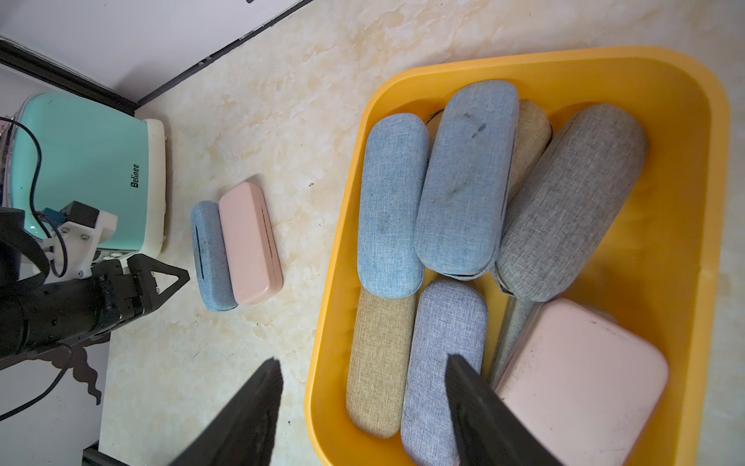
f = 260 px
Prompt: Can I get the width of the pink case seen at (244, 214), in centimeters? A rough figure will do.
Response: 8 cm

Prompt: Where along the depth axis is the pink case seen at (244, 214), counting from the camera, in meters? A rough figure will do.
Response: 0.39 m

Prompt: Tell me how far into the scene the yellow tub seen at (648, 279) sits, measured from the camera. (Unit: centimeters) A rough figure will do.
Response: 19 cm

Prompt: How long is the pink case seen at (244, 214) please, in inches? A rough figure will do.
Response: 7 in

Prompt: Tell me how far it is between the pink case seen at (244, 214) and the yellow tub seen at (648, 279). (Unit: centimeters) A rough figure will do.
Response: 44 cm

